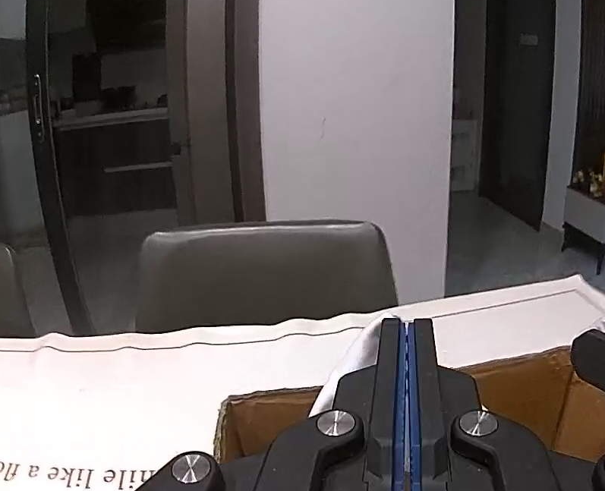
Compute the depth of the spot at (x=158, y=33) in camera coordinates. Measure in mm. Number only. 3062
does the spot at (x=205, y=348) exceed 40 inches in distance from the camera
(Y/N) N
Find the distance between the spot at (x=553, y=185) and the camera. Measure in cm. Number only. 250.3
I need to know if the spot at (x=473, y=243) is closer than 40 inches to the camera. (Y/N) N
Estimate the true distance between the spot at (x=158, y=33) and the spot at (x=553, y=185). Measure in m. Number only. 2.907
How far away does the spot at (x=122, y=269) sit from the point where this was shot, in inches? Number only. 97.7
